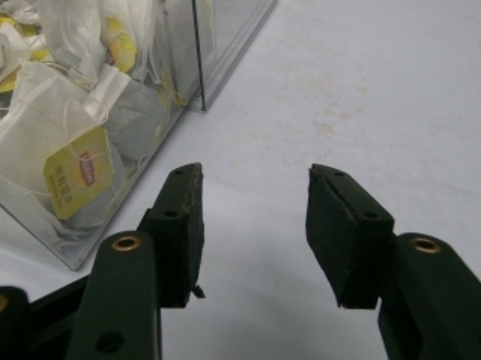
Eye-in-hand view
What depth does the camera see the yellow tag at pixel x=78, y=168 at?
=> 122mm
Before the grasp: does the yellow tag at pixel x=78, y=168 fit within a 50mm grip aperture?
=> yes
